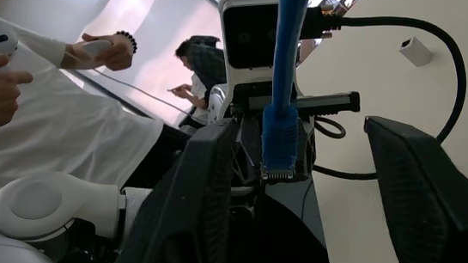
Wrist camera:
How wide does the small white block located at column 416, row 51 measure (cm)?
Just about 2.3 centimetres.
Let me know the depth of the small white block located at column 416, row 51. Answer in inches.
I'd say 15.5 inches.
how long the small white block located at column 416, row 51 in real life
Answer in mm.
Approximately 37 millimetres.
